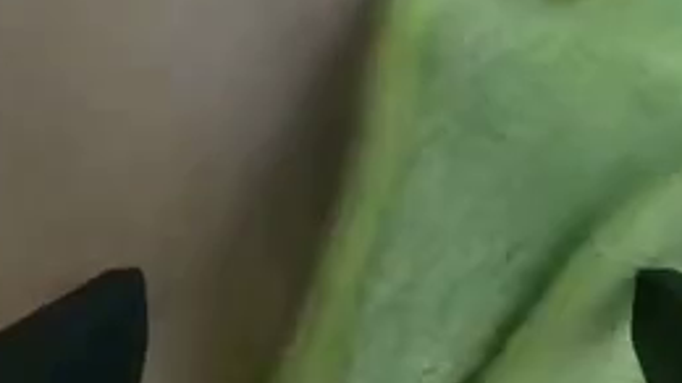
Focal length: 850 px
Query: Estimate the true distance between the spot at pixel 82,323 and the spot at pixel 337,111. No need to be exact. Answer in a sentence.
Result: Measured point to point, the spot at pixel 82,323 and the spot at pixel 337,111 are 0.04 m apart.
Query: Can you tell how far the spot at pixel 447,287 is from the camera? No need to be exact. Answer in a sentence.
Result: Judging by eye, the spot at pixel 447,287 is 0.11 m from the camera.
Query: How much distance separates the camera from the spot at pixel 82,323? No need to be exact. Answer in a sentence.
Result: The range from the camera to the spot at pixel 82,323 is 0.09 m.
Query: How much is the distance from the spot at pixel 169,56 to the spot at pixel 289,363? No need to be exact. Answer in a sentence.
Result: The Euclidean distance from the spot at pixel 169,56 to the spot at pixel 289,363 measures 0.04 m.
Query: Distance of the spot at pixel 447,287 relative to the spot at pixel 200,111? No need to be exact. Answer in a sentence.
Result: The spot at pixel 200,111 and the spot at pixel 447,287 are 0.04 m apart.
